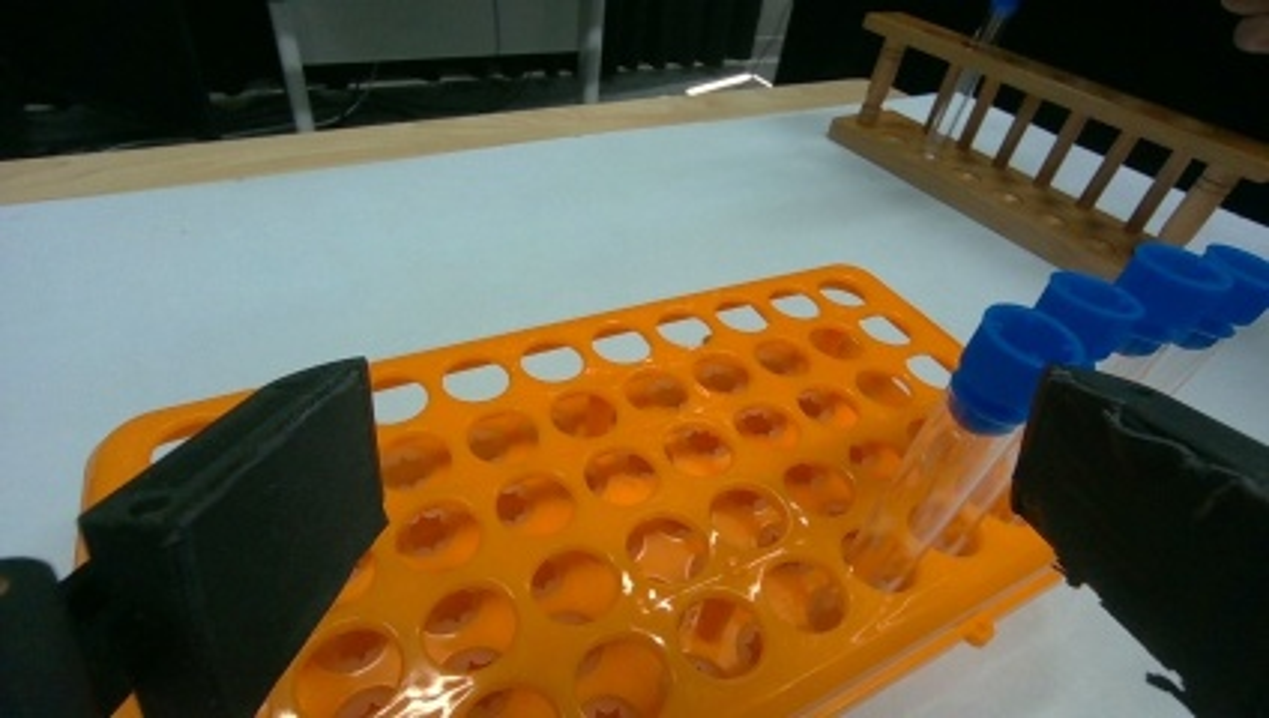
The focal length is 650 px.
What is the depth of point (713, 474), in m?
0.172
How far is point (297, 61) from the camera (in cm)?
144.4
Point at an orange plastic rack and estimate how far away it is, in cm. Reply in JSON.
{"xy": [641, 459], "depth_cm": 16.7}
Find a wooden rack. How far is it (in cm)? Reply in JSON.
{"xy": [1055, 222], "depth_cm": 38.7}
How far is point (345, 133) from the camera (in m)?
0.442
